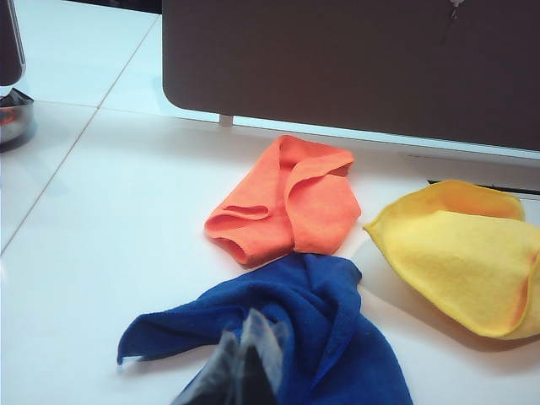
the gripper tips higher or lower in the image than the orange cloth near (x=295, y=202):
Lower
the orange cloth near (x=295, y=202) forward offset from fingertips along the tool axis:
0.331 m
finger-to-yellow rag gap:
0.344 m
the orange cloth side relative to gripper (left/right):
Right
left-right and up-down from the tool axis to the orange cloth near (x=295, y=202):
0.028 m right, 0.139 m down
